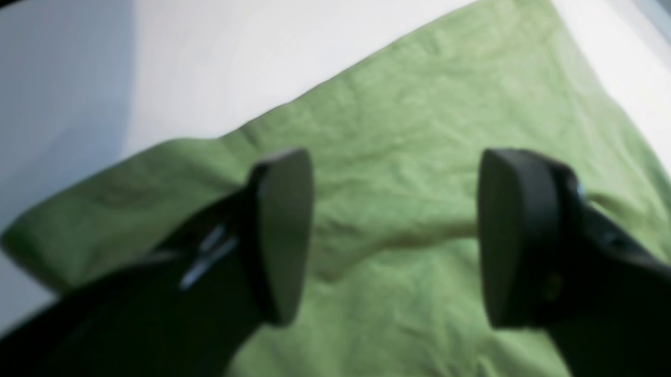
Q1. Find the distance between point column 65, row 227 and the camera. Use cm.
A1. 19.8

Q2. Work out how far point column 553, row 195 is from the camera's viewpoint. Use cm.
A2. 7.9

Q3. what is distance of point column 127, row 215 to the camera
Use cm.
A3. 20.9

Q4. Verify: point column 441, row 8 has smaller depth from the camera than point column 515, row 211. Return a boolean.
A4. false

Q5. Along the viewing direction, how far away is point column 652, row 138? Use cm.
A5. 39.9

